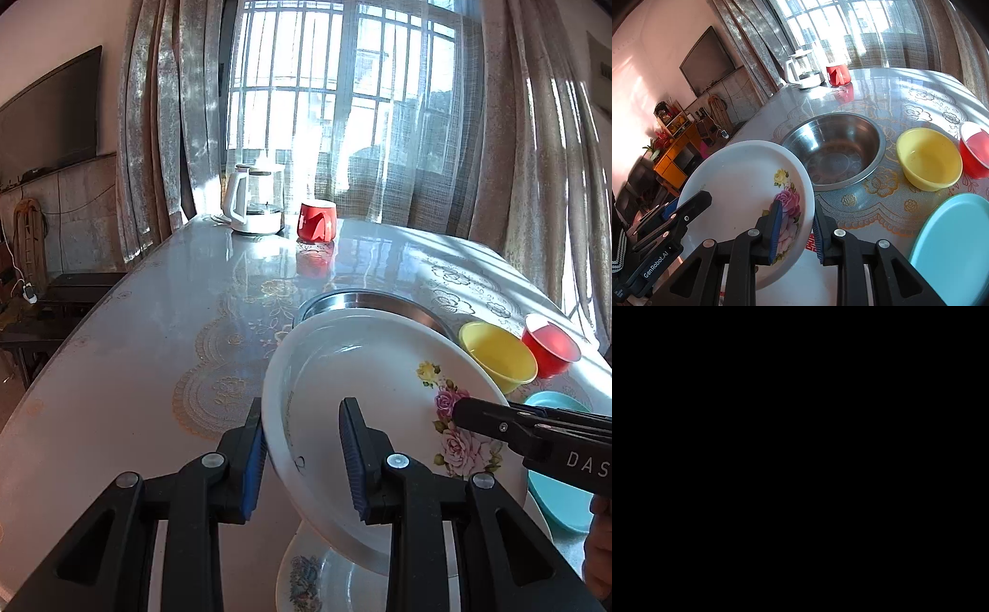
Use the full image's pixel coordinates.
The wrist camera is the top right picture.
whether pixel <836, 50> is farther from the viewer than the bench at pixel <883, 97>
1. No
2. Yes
2
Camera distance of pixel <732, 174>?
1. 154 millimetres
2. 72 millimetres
1
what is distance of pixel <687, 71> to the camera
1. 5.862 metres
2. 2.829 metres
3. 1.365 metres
3
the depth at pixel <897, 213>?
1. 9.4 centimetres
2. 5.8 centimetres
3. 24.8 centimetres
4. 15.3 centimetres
4
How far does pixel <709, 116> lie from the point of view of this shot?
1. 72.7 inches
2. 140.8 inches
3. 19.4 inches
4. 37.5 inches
1
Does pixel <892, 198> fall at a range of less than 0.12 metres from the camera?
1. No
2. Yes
1
